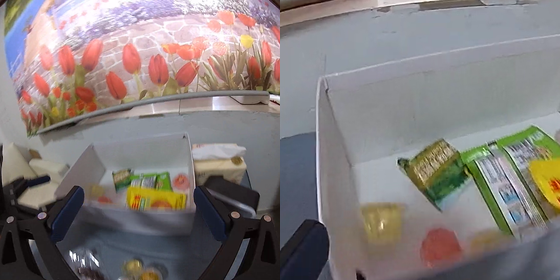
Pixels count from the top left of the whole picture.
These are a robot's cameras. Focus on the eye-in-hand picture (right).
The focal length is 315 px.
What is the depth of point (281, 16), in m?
0.379
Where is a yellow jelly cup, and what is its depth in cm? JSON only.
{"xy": [382, 222], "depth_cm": 26.5}
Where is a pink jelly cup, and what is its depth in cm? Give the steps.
Location: (441, 245)
Edges: (419, 251), (458, 240)
Apparent size = sqrt((458 - 419)**2 + (251 - 240)**2) = 41 px
Actual size ~ 3.5 cm
Distance = focal length * actual size / apparent size = 315 * 3.5 / 41 = 26.9 cm
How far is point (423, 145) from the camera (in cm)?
36.0
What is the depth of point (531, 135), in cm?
35.2
